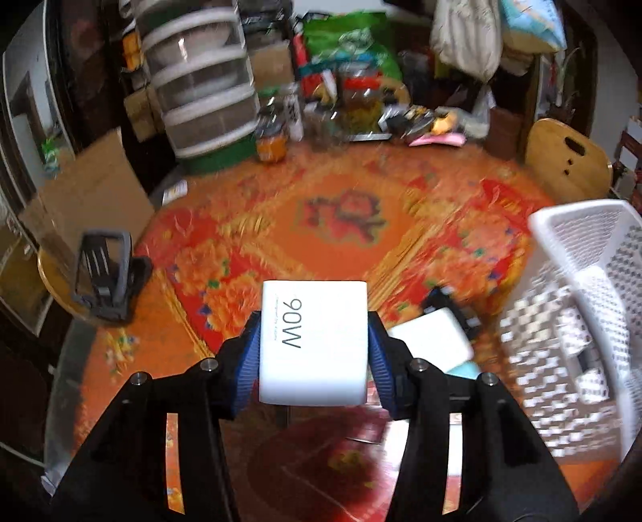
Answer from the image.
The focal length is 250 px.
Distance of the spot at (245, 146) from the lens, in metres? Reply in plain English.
The distance between the lens and the spot at (245, 146) is 0.547 m.
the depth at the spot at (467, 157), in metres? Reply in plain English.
The picture puts the spot at (467, 157) at a depth of 0.460 m.
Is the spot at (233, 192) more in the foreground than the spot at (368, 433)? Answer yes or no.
No
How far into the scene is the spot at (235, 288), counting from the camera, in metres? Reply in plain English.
Looking through the camera, the spot at (235, 288) is about 0.289 m away.
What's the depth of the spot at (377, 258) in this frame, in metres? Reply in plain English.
In camera coordinates, the spot at (377, 258) has a depth of 0.293 m.
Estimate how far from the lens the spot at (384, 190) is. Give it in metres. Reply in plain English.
In camera coordinates, the spot at (384, 190) has a depth of 0.394 m.
